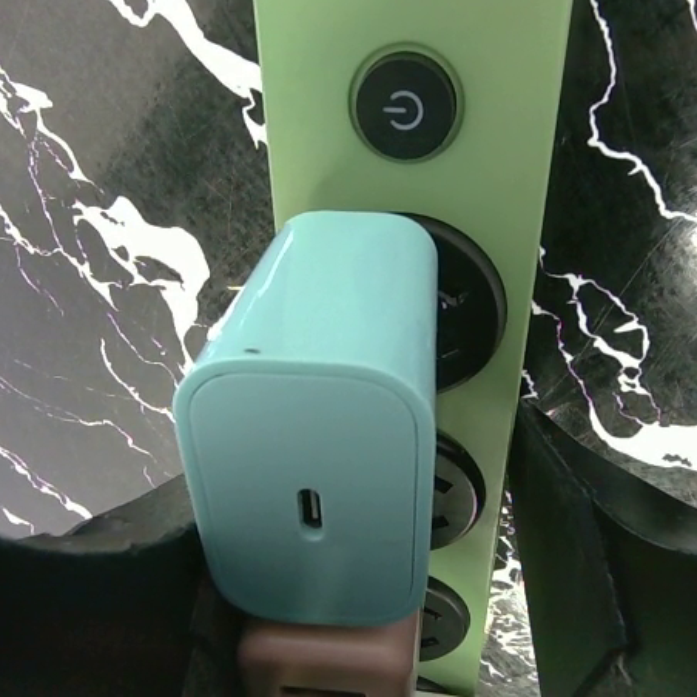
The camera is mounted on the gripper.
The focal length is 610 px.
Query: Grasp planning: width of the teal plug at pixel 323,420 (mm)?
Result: About 29 mm.
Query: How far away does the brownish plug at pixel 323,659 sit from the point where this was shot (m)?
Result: About 0.084 m.
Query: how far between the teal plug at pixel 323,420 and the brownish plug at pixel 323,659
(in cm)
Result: About 4.0 cm.
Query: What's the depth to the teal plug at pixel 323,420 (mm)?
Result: About 67 mm.
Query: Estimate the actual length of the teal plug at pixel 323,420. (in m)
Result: About 0.060 m.
